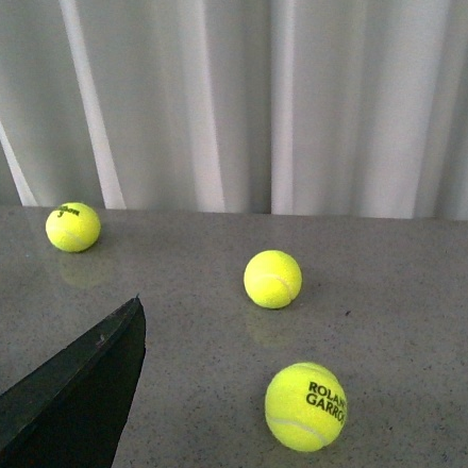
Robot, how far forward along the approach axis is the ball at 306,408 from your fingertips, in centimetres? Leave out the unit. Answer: 13.2
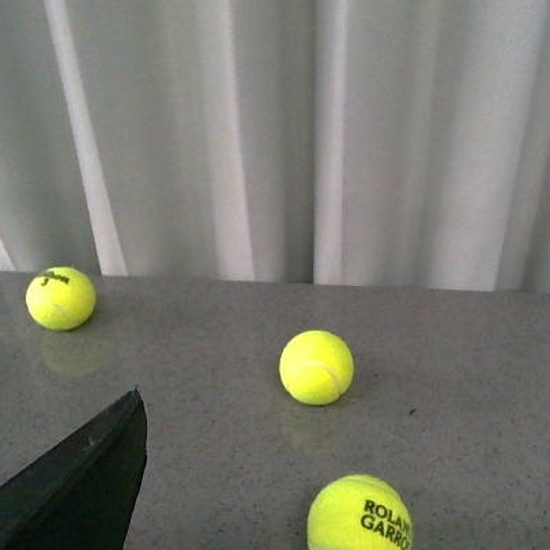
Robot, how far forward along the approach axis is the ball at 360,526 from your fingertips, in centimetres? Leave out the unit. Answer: 13.4
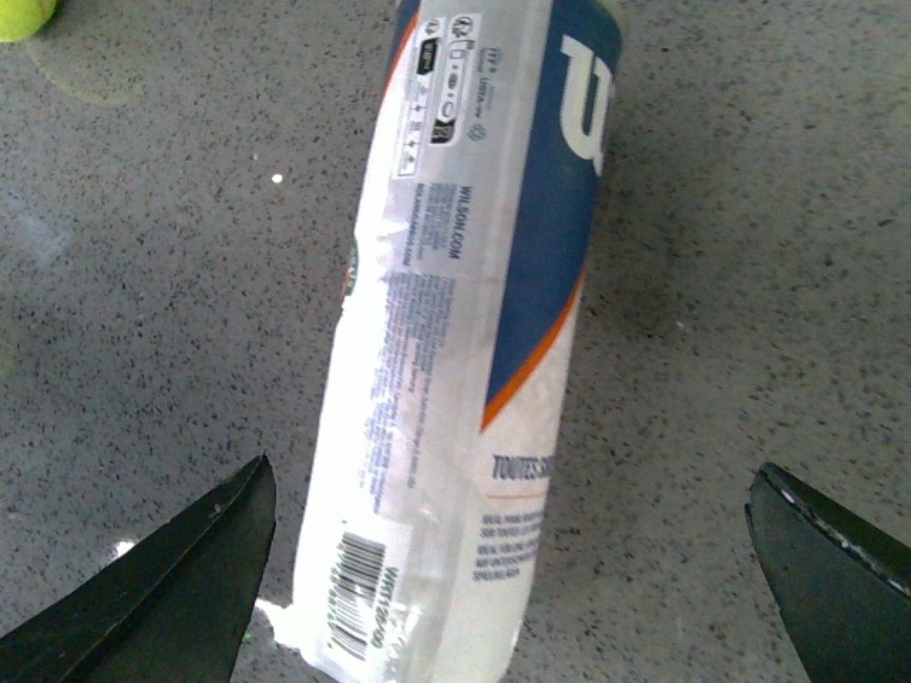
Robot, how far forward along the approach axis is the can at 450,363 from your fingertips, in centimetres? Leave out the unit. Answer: 5.1
